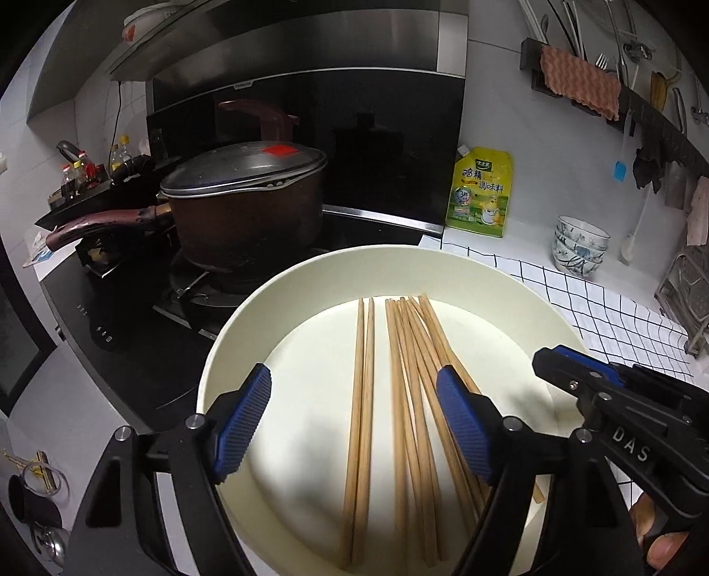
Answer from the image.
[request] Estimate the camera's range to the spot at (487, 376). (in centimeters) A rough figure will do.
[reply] 21 centimeters
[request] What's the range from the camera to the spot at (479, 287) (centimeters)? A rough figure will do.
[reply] 26 centimeters
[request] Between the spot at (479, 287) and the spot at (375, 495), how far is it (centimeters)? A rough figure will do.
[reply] 21 centimeters
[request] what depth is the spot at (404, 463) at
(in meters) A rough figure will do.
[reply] 0.15 meters
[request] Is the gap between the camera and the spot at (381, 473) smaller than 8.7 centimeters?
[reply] no
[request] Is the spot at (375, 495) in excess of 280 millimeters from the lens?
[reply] no
